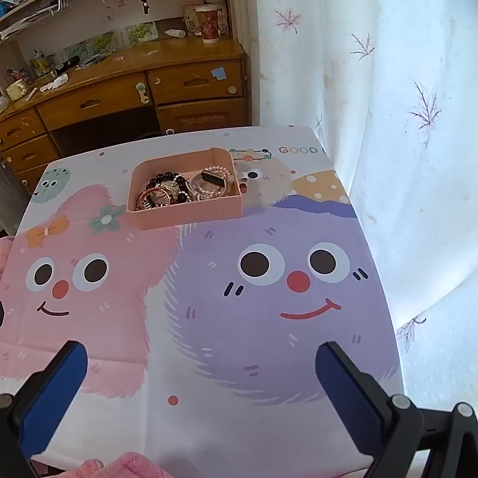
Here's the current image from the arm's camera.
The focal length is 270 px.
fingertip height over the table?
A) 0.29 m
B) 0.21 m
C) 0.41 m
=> B)
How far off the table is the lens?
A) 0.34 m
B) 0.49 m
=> A)
